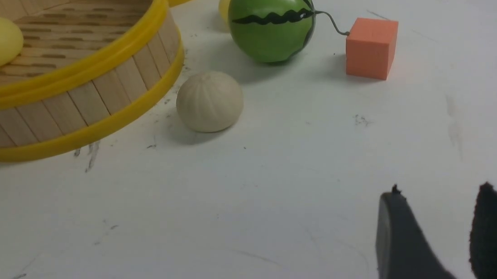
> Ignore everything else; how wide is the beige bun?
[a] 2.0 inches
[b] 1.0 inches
a
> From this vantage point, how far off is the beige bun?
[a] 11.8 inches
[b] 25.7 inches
a
